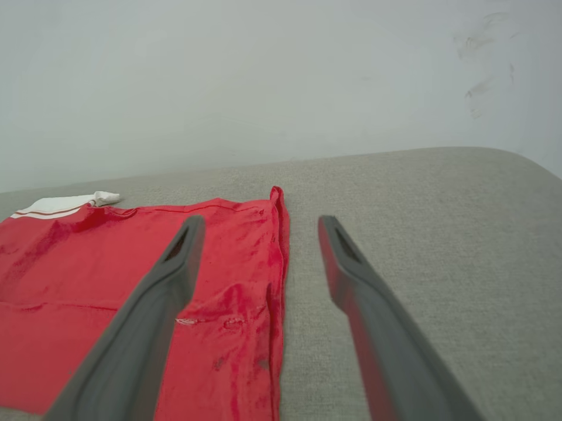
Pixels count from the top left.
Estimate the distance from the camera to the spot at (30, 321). 231 mm.
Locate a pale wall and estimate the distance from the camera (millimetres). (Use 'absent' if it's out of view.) (235, 70), 529 mm
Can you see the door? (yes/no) No.
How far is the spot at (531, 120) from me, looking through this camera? 580 mm.
